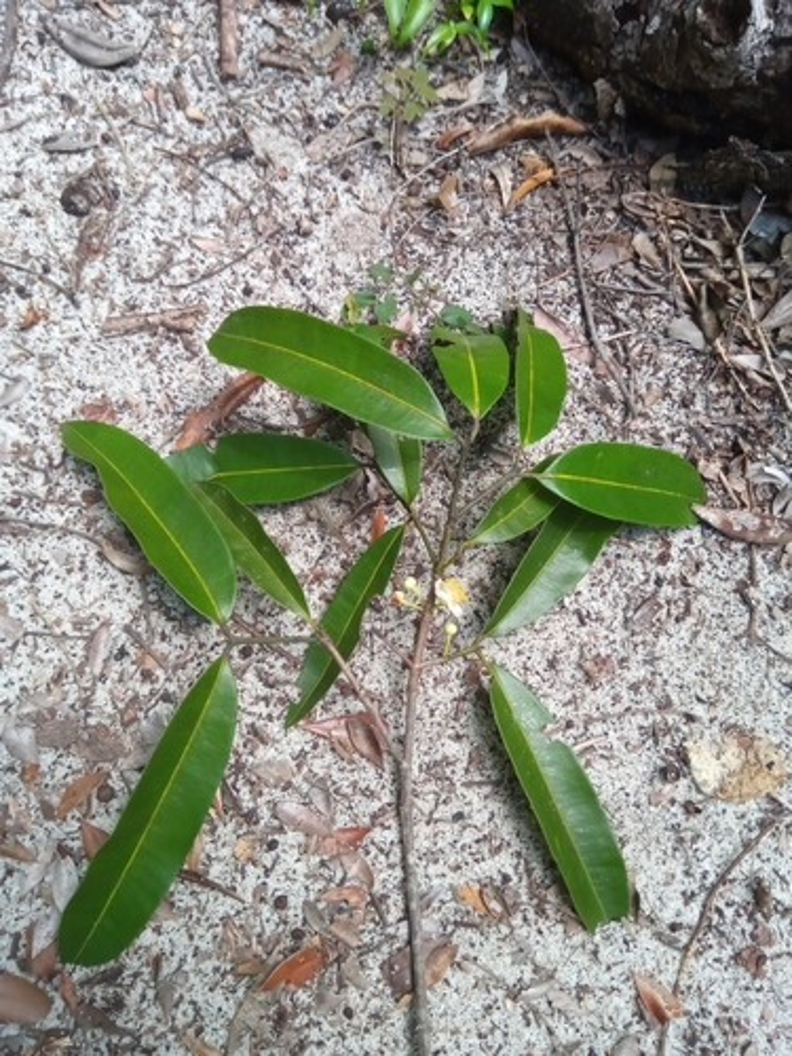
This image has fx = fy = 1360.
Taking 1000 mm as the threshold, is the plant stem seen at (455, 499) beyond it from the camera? no
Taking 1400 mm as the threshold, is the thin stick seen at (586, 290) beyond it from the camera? no
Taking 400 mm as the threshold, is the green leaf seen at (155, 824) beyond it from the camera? yes
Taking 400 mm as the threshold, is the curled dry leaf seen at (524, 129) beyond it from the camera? yes
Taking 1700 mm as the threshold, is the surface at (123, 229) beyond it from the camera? no
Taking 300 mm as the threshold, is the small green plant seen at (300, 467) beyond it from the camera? yes
